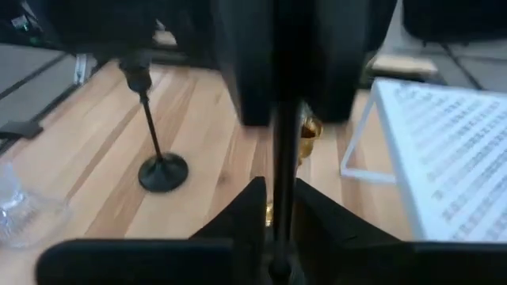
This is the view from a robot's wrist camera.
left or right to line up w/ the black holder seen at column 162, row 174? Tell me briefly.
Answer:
Left.
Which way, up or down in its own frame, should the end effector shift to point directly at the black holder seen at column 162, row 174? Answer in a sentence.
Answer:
Go down.
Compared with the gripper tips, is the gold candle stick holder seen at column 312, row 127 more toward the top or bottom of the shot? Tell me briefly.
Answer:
The gold candle stick holder seen at column 312, row 127 is nearer the top of the shot than the gripper tips.
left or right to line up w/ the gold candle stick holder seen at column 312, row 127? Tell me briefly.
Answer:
Right.
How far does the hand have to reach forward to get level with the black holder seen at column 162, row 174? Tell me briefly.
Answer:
21.0cm in the pointing direction.
